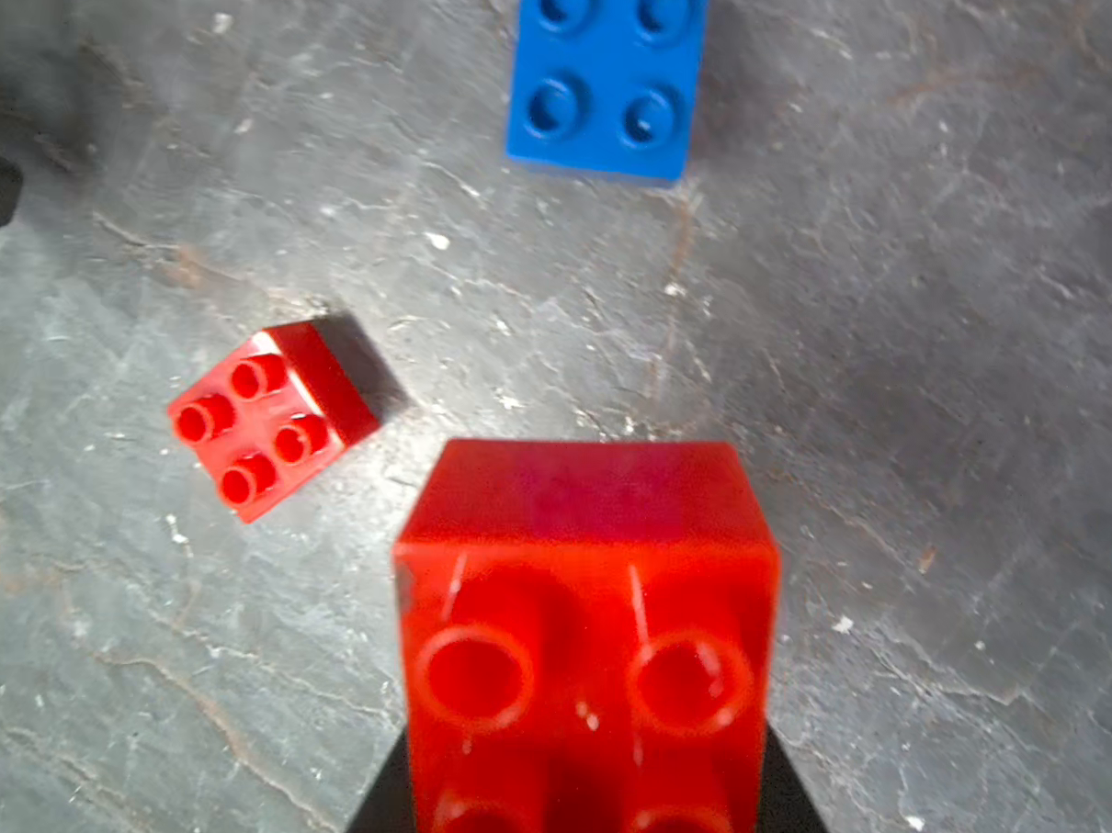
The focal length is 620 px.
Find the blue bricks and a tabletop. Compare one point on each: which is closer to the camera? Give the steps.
Blue bricks: at (604, 66), depth ≈ 10.3 cm
Tabletop: at (1047, 297), depth ≈ 13.9 cm
Compare the depths: 10.3 < 13.9
Answer: blue bricks
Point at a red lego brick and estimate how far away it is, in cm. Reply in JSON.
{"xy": [583, 583], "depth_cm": 5.7}
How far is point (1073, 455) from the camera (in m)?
0.142
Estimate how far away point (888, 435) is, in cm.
14.6
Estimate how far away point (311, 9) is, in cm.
14.6
